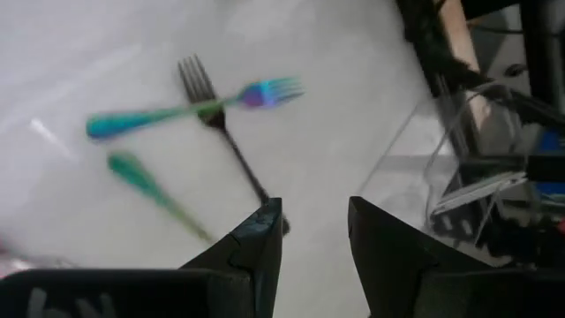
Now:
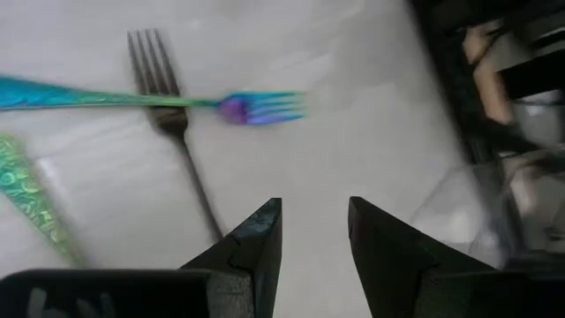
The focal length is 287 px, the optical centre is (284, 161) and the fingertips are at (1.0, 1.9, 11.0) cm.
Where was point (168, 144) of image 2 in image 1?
[215, 134]
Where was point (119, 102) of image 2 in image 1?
[180, 114]
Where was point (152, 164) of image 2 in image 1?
[208, 150]
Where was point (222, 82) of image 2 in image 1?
[240, 78]
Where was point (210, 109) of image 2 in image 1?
[235, 101]
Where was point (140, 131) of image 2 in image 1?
[196, 129]
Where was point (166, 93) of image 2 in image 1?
[207, 98]
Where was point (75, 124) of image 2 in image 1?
[158, 134]
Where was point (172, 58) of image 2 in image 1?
[206, 71]
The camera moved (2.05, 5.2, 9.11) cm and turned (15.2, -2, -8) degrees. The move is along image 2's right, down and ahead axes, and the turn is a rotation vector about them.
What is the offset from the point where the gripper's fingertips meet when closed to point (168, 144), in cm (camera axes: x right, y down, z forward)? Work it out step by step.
Same point in image 1: (215, 134)
Lens distortion: small
With the camera's turn undone = (215, 134) rotated by (-15.2, 2, 8) degrees = (224, 202)
Parallax in y = 202 - 144 = 58 px
Pixels from centre = 202 - 161 = 41 px
Depth = (focal length · move down - pixels from centre · move ahead) / parallax = (287 · 5.2 - 41 · 9.11) / 58 = (1492.4 - 373.51) / 58 = 1118.89 / 58 = 19.3 cm
Right of the camera = (x - centre x) · depth / focal length = (168 - 284) · 19.3 / 287 = -7.8 cm
Down from the camera = (y - centre y) · depth / focal length = (144 - 161) · 19.3 / 287 = -1.1 cm
From the fingertips = (right, down, depth) - fingertips = (-7.8, -1.1, 19.3) - (1.0, 1.9, 11.0) = (-8.8, -3.0, 8.3) cm
If I closed now, would that point be between the fingertips? no
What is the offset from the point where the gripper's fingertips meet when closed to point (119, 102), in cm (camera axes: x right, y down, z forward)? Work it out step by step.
Same point in image 1: (180, 114)
Lens distortion: small
With the camera's turn undone = (180, 114) rotated by (-15.2, 2, 8) degrees = (195, 178)
Parallax in x = 195 - 119 = 76 px
Pixels from centre = 195 - 284 = -89 px
Depth = (focal length · move right - pixels from centre · move ahead) / parallax = (287 · 2.05 - (-89) · 9.11) / 76 = (588.35 - (-810.79)) / 76 = 1399.14 / 76 = 18.4 cm
Right of the camera = (x - centre x) · depth / focal length = (119 - 284) · 18.4 / 287 = -10.6 cm
Down from the camera = (y - centre y) · depth / focal length = (102 - 161) · 18.4 / 287 = -3.8 cm
From the fingertips = (right, down, depth) - fingertips = (-10.6, -3.8, 18.4) - (1.0, 1.9, 11.0) = (-11.6, -5.7, 7.4) cm
If I closed now, would that point be between the fingertips? no
